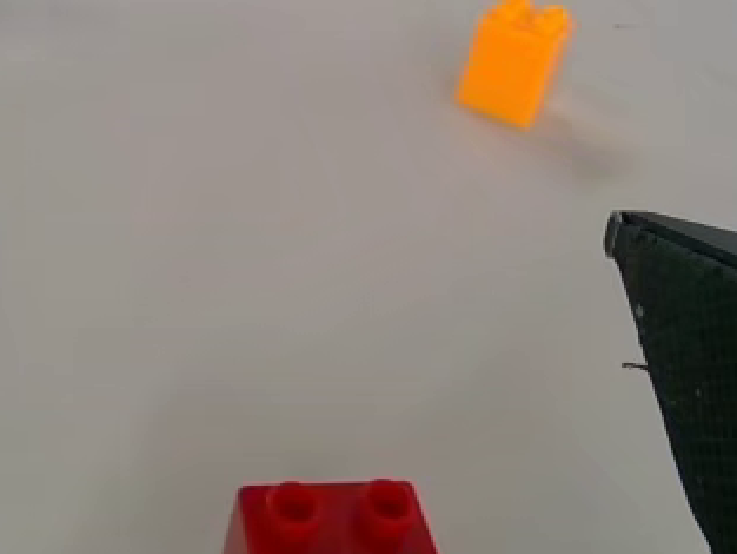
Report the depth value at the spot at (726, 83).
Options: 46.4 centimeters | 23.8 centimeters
46.4 centimeters

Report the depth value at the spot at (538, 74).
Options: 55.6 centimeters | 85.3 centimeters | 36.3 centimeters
36.3 centimeters

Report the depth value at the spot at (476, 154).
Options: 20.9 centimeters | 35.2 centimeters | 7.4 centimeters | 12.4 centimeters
35.2 centimeters

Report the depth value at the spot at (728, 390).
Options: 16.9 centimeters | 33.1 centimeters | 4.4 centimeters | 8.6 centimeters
8.6 centimeters

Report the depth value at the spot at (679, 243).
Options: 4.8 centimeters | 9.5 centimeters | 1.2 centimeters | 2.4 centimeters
9.5 centimeters

